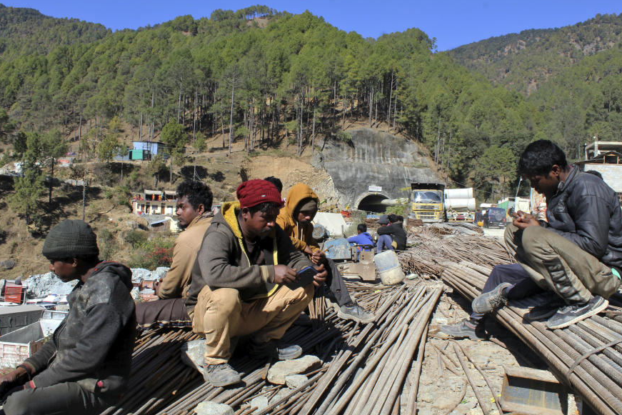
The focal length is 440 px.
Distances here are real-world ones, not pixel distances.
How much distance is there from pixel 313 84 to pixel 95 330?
179 ft

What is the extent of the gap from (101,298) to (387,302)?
3.60m

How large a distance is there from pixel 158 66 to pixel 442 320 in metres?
77.6

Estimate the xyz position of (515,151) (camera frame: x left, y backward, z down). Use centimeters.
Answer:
(-2547, -5468, -694)

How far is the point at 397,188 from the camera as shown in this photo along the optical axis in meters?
45.9

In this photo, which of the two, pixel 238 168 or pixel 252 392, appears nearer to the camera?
pixel 252 392

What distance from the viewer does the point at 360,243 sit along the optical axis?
881 cm

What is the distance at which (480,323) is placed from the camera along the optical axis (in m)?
4.32

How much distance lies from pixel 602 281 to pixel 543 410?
970 mm

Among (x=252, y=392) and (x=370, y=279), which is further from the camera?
(x=370, y=279)

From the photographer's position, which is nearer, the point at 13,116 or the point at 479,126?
the point at 479,126

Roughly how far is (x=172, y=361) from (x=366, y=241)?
19.9 ft

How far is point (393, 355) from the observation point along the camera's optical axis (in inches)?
142

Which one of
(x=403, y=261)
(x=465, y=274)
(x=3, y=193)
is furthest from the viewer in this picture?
(x=3, y=193)

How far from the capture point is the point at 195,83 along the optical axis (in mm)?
61730

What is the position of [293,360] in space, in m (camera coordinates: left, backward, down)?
(0.13, -3.19, 1.10)

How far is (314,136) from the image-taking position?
171ft

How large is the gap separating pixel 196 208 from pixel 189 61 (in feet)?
227

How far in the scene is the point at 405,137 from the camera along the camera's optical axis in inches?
2169

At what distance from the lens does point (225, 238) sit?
2.90 meters

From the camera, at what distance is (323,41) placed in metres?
77.9

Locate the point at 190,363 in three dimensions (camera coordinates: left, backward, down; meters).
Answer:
(0.84, -3.07, 1.08)

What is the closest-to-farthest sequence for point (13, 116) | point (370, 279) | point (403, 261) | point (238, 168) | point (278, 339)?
point (278, 339), point (370, 279), point (403, 261), point (238, 168), point (13, 116)
